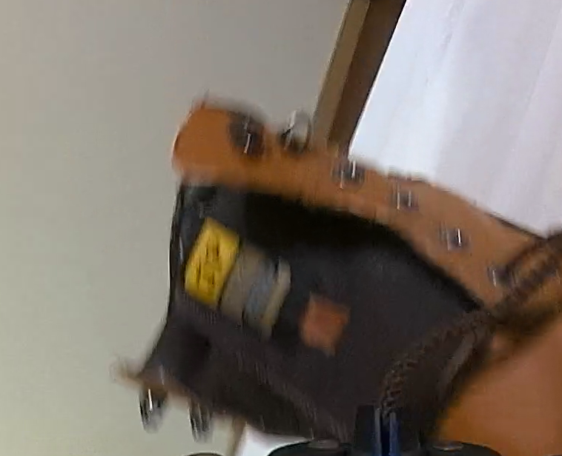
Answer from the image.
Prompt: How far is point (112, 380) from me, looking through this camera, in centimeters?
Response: about 172.3 centimeters

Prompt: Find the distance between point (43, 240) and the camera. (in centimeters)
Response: about 155.4 centimeters

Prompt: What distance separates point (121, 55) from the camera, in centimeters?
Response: about 152.7 centimeters

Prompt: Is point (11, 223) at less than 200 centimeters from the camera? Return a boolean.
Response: true

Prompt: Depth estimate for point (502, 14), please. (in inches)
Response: about 13.7 inches

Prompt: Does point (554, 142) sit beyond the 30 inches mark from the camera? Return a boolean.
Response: false

